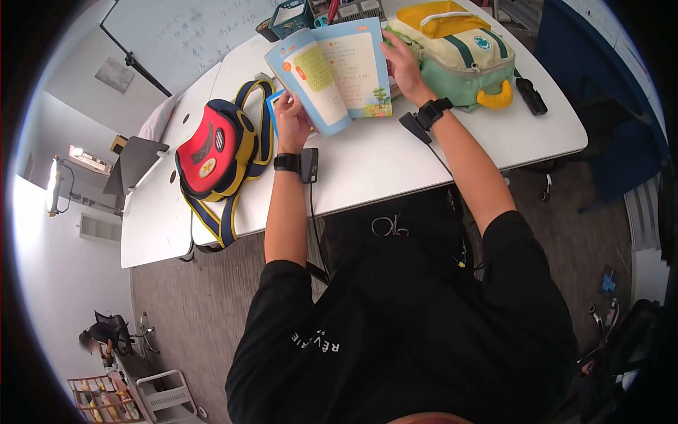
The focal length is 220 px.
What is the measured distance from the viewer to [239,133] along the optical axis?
0.452m

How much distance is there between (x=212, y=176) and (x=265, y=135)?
18.3 centimetres

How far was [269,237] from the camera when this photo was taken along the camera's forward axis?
39.7 cm

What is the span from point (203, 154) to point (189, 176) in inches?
3.36

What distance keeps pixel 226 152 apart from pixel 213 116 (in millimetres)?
147

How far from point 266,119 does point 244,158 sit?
16.0cm

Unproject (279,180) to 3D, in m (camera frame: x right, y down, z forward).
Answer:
(-0.131, -0.061, 0.409)

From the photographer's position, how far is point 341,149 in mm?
450

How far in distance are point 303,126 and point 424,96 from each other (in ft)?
0.808

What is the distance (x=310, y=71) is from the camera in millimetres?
321

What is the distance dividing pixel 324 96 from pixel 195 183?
39.3 centimetres

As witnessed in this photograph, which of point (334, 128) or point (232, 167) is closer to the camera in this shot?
point (334, 128)

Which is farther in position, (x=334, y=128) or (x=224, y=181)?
(x=224, y=181)

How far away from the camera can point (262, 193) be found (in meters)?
0.490

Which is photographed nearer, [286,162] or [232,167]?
[286,162]

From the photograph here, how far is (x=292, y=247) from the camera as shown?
1.270 feet

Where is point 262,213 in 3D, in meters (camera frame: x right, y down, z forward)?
(-0.196, 0.005, 0.482)

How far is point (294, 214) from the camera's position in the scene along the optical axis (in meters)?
0.403

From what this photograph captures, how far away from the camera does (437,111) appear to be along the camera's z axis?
313 mm

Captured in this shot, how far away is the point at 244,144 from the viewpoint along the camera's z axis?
48.1cm

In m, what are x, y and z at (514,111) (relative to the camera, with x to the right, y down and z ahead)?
(0.353, -0.211, 0.314)
